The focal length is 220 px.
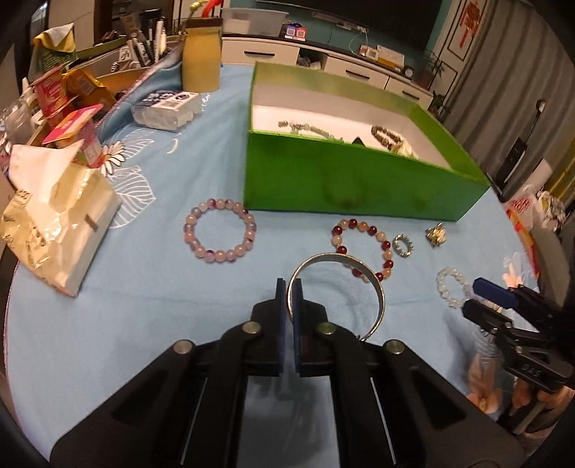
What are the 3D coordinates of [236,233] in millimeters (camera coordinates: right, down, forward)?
(-38, 4, 163)

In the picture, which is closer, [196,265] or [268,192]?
[196,265]

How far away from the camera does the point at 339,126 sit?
0.30 meters

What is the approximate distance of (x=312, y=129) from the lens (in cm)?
27.0

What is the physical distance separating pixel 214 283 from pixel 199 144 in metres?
0.16

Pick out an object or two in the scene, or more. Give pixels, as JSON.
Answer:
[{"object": "silver bangle", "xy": [374, 284]}]

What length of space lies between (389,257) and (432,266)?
58mm

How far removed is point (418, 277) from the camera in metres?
0.17

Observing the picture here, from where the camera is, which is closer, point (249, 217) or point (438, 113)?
point (249, 217)

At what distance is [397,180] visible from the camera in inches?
6.37

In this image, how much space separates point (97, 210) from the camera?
12.0cm

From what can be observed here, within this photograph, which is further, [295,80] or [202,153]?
[295,80]

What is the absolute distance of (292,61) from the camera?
4.522 ft

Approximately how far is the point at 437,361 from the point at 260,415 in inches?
5.67

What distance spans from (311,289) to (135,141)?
25.2 cm

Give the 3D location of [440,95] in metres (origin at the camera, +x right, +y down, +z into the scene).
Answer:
(1.782, -1.539, 1.747)

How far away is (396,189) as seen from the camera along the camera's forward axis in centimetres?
17.2

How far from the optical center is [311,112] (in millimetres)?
305
